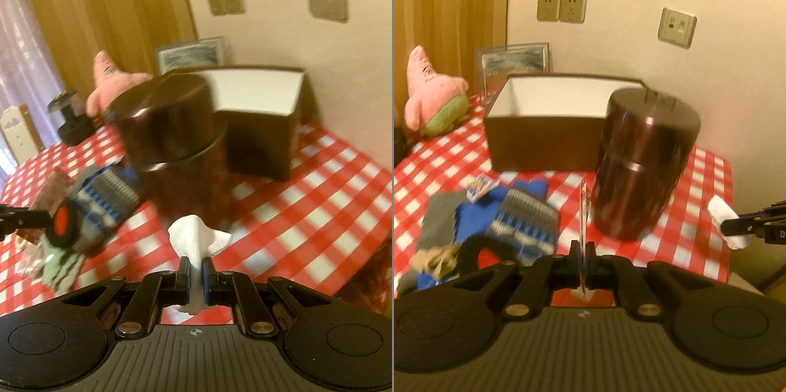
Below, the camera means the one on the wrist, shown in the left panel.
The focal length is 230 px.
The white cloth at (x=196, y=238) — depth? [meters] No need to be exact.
roughly 0.15 m
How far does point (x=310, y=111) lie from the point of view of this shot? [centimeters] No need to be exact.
roughly 44 cm
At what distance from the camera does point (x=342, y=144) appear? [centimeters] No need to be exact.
roughly 38 cm
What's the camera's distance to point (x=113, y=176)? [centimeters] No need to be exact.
roughly 36 cm
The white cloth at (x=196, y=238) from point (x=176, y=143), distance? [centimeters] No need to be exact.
roughly 8 cm
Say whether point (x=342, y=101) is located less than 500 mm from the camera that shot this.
yep
